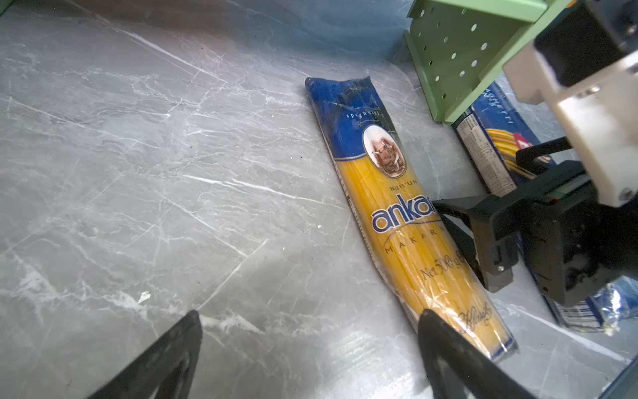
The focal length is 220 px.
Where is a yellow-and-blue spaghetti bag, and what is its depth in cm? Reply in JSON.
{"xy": [419, 262], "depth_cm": 16.6}
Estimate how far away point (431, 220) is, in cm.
18.2
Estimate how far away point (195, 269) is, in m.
0.17
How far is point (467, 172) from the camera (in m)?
0.26
